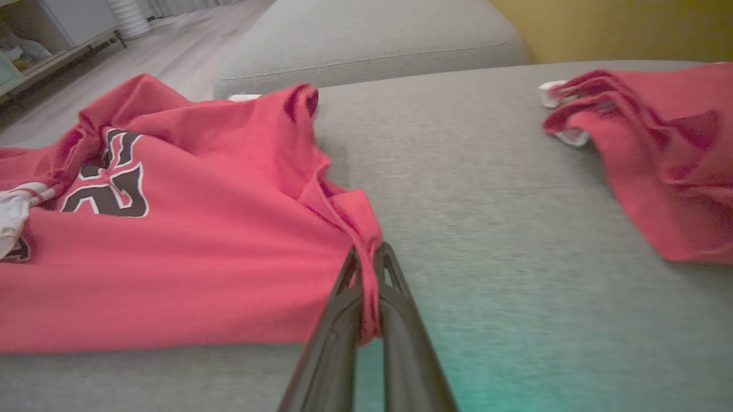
- distance from camera to pixel [457, 355]: 0.103 m
- pixel [457, 355] distance from pixel [598, 122]: 0.136 m
- pixel [238, 191] ↔ pixel [97, 20] distance: 3.026 m
- pixel [97, 20] or pixel [170, 29] nearer camera: pixel [97, 20]
- pixel [73, 109] depth value: 1.444 m
- pixel [598, 122] camera distance: 0.139 m
- pixel [238, 191] observed depth: 0.148 m
- pixel [294, 28] distance from lens: 0.504 m
